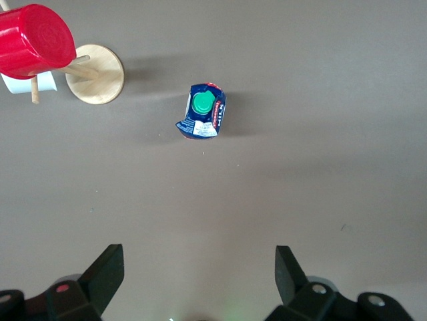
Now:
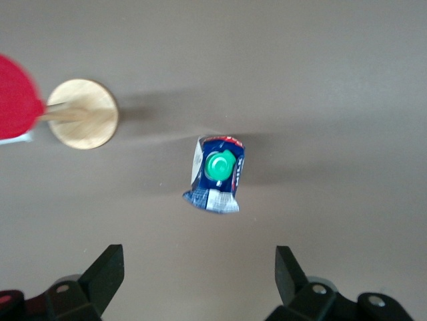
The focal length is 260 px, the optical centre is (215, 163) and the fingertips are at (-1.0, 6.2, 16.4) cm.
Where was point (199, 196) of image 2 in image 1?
[187, 126]
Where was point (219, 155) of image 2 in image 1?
[202, 94]
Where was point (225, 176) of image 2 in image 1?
[207, 110]
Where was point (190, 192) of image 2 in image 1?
[180, 122]
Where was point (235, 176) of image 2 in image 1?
[214, 111]
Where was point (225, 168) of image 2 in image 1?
[207, 104]
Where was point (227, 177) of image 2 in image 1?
[208, 111]
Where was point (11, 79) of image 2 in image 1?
[58, 26]
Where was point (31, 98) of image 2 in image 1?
[71, 42]
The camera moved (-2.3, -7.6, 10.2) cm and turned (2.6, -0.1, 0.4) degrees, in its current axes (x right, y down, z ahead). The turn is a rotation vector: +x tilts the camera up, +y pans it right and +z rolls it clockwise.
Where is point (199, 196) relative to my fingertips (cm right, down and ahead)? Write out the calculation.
Match in image 1: (187, 126)
Lens distortion: small
Without the rotation = (187, 126) rotated by (-2.6, 0.1, -0.4) degrees = (187, 138)
Shift in y = 138 - 196 = -58 px
Pixels from centre = 138 - 163 = -25 px
Depth = (focal length * move down - pixels from centre * move ahead) / shift = (260 * (-7.6) - (-25) * 10.2) / (-58) = (-1976 - (-255)) / (-58) = -1721 / (-58) = 29.7 cm
Right of the camera = (x - centre x) * depth / focal length = (199 - 215) * 29.7 / 260 = -1.8 cm
Down from the camera = (y - centre y) * depth / focal length = (196 - 163) * 29.7 / 260 = 3.8 cm
From the fingertips = (right, down, depth) - fingertips = (-1.8, 3.8, 29.7) - (-1.0, 6.2, 16.4) = (-0.8, -2.4, 13.3) cm
Would closing now pinch that exact spot? no
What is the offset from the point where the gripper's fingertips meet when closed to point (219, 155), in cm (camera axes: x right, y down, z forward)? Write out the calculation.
Match in image 1: (202, 94)
Lens distortion: small
Without the rotation = (202, 94) rotated by (-2.6, 0.1, -0.4) degrees = (202, 107)
Shift in y = 107 - 155 = -48 px
Pixels from centre = 107 - 163 = -56 px
Depth = (focal length * move down - pixels from centre * move ahead) / shift = (260 * (-7.6) - (-56) * 10.2) / (-48) = (-1976 - (-571.2)) / (-48) = -1404.8 / (-48) = 29.3 cm
Right of the camera = (x - centre x) * depth / focal length = (219 - 215) * 29.3 / 260 = 0.5 cm
Down from the camera = (y - centre y) * depth / focal length = (155 - 163) * 29.3 / 260 = -0.9 cm
From the fingertips = (right, down, depth) - fingertips = (0.5, -0.9, 29.3) - (-1.0, 6.2, 16.4) = (1.5, -7.1, 12.9) cm
Would closing now pinch that exact spot? no
